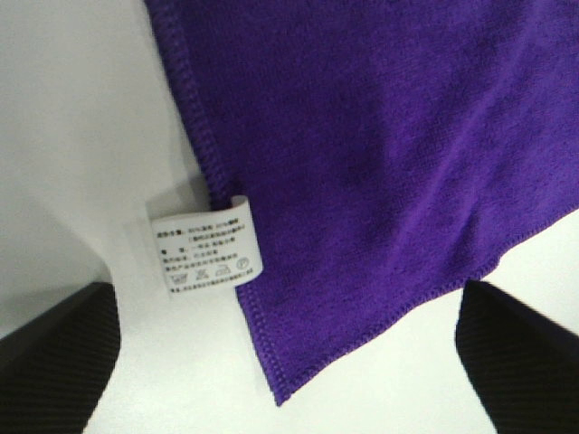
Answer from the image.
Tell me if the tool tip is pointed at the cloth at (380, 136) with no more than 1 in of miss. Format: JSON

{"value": false}

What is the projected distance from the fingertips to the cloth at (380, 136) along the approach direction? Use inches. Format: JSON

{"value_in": 1.7}

